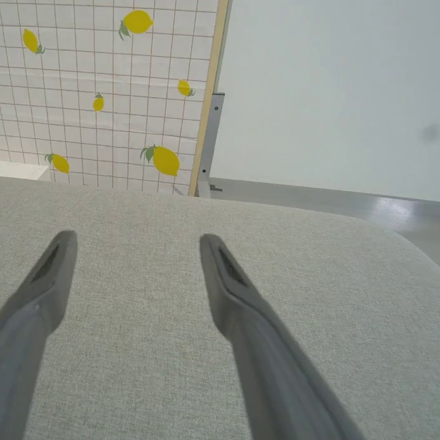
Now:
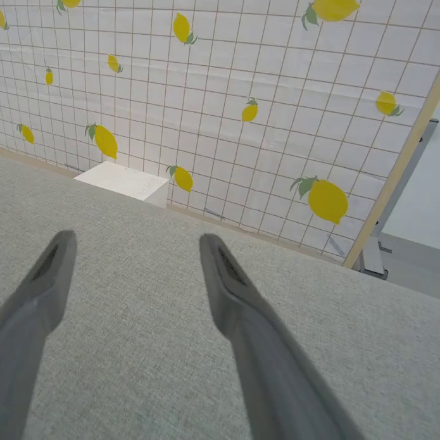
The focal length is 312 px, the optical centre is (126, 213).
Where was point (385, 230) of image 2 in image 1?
[211, 175]
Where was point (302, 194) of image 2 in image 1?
[148, 159]
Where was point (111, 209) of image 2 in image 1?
[6, 187]
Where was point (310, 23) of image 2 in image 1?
[125, 35]
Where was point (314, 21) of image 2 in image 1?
[127, 33]
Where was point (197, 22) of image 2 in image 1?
[42, 36]
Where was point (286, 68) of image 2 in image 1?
[116, 69]
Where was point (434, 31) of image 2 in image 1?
[201, 37]
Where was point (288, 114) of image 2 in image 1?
[125, 102]
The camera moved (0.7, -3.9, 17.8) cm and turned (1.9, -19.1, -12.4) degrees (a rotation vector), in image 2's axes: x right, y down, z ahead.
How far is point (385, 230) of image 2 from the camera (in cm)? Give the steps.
In image 1: (211, 175)
Lens distortion: too large to triangulate
Estimated depth: about 79.3 cm
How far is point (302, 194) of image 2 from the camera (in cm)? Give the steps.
In image 1: (148, 159)
Lens distortion: small
Corrected for the turn = (148, 159) rotated by (-1.9, 19.1, 12.4) degrees = (269, 184)
Shift in x = 269 - 302 = -33 px
Pixels from centre = 269 - 126 = 143 px
Depth = (focal length * move right - pixels from centre * move ahead) / shift = (312 * 0.7 - 143 * 17.8) / (-33) = (218.4 - 2545.4) / (-33) = -2327 / (-33) = 70.5 cm
